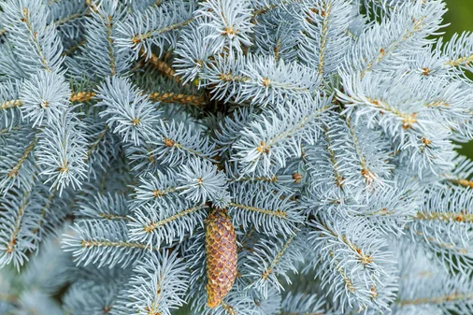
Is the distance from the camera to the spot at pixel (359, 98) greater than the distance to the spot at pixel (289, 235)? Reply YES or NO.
NO
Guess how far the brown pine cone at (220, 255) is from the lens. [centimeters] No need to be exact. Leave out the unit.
72
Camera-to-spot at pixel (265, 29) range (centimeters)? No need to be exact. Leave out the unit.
76
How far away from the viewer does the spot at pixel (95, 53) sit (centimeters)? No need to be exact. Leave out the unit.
75
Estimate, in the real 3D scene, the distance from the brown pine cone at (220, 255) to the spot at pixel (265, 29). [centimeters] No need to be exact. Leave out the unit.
20
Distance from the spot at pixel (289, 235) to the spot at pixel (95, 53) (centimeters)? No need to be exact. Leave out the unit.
23
